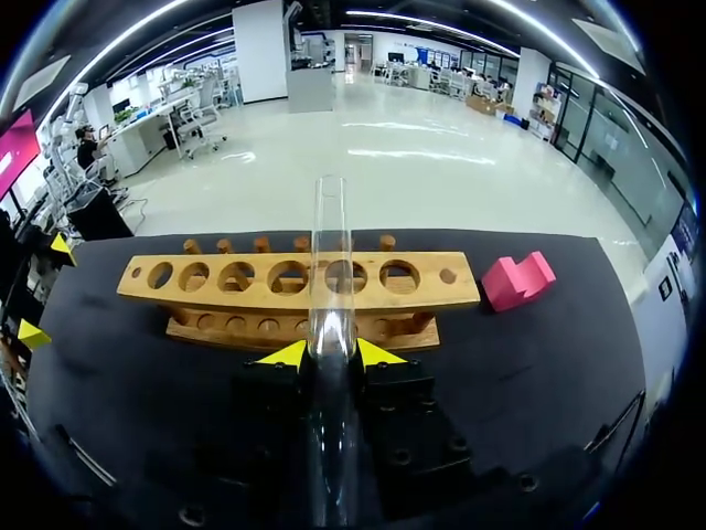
Prompt: What's the camera-distance offset of the spot at (174, 124) beyond the light wooden test tube rack at (220, 281) in meters?
Response: 2.07 m

Prompt: As seen in the photo, which lies farther from the camera: the small pink block at (517, 278) or the spot at (231, 70)?
Response: the spot at (231, 70)

Prompt: I'm checking: the spot at (480, 142) further than 4.9 m from the camera? Reply YES or NO.
Response: NO

